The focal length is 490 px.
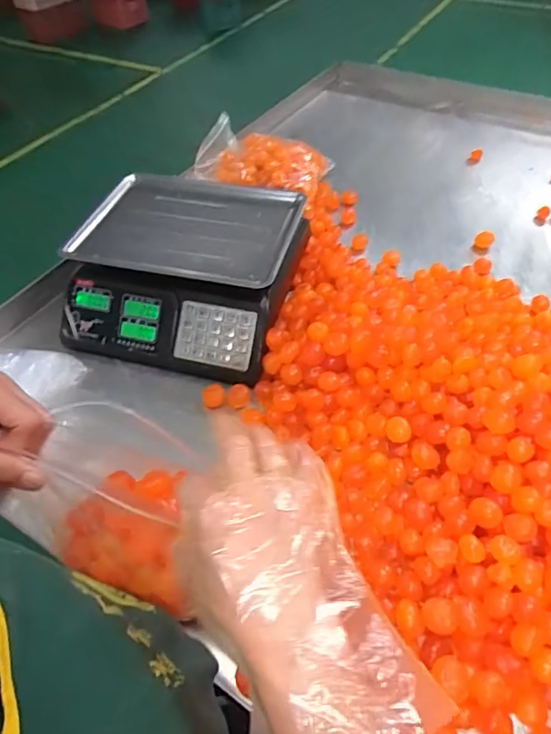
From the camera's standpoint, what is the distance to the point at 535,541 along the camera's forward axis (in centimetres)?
51.7

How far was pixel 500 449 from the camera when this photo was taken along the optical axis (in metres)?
0.57

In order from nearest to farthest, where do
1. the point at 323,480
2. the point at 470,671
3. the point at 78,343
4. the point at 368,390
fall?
the point at 323,480 → the point at 470,671 → the point at 368,390 → the point at 78,343

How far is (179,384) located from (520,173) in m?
0.85

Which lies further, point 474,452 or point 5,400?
point 474,452

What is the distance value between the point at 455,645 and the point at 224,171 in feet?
2.88

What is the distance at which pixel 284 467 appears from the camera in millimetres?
318

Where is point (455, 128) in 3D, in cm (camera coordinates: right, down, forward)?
(42.5, -56.3, 115.3)

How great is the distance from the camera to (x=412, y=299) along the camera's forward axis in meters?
0.81

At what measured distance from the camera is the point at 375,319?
0.70m

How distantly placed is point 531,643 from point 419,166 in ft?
3.14

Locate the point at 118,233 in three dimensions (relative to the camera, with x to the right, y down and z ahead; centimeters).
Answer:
(-24.3, -20.6, 75.9)

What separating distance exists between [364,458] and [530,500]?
0.19m

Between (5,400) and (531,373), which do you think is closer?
(5,400)

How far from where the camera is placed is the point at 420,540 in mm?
535

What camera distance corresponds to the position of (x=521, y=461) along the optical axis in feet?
1.83

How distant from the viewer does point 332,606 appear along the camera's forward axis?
0.861ft

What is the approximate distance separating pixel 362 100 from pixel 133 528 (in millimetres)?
1271

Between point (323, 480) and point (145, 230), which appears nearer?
point (323, 480)

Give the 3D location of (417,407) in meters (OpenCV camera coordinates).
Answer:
(0.187, 0.054, 0.642)

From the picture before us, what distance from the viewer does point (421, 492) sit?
57.5 cm

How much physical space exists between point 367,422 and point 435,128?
0.86 m

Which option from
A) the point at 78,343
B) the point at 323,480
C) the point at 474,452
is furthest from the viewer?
the point at 78,343
